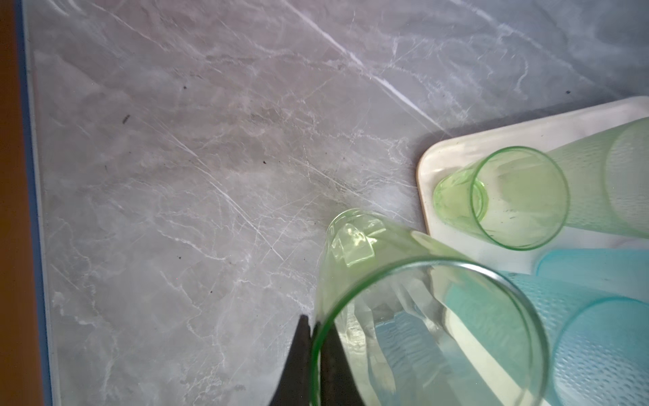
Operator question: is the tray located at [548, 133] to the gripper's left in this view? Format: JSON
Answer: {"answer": false}
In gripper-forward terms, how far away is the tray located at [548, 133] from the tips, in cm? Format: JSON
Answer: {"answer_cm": 18.7}
